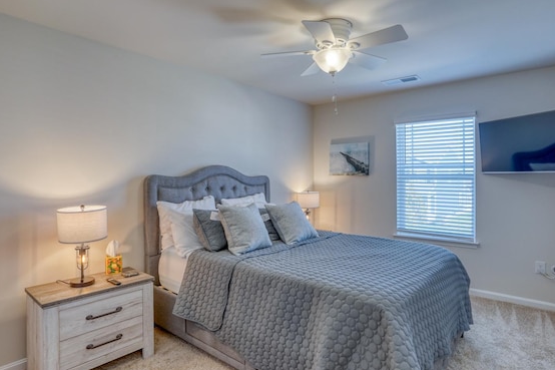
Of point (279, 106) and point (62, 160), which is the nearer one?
point (62, 160)

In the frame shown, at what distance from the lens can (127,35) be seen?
102 inches

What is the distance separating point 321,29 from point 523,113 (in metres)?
2.76

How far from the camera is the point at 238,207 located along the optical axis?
2959mm

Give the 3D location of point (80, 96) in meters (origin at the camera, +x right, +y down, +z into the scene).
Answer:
(-1.60, -0.72, 2.60)

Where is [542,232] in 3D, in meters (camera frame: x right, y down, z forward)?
(2.74, 0.49, 3.47)

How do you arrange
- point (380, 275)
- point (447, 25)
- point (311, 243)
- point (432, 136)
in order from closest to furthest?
point (380, 275) → point (447, 25) → point (311, 243) → point (432, 136)

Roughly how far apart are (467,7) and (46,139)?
10.3ft

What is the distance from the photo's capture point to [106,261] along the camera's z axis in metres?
2.59

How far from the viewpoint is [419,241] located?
425 centimetres

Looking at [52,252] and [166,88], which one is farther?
[166,88]

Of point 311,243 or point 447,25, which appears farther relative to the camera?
point 311,243

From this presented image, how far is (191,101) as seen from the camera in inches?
135

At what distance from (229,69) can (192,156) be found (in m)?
1.01

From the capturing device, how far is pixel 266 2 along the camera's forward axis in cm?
209

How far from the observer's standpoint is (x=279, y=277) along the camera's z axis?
83.1 inches

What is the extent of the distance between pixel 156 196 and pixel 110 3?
1595 mm

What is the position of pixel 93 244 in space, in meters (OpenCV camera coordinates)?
(-1.53, 0.49, 2.68)

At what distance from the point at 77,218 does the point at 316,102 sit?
12.4ft

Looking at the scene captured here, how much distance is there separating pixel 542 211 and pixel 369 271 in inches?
99.0

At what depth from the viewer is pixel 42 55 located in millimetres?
2400

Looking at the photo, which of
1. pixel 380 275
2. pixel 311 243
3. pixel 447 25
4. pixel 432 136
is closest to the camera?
pixel 380 275

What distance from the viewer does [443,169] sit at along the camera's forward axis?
407 centimetres
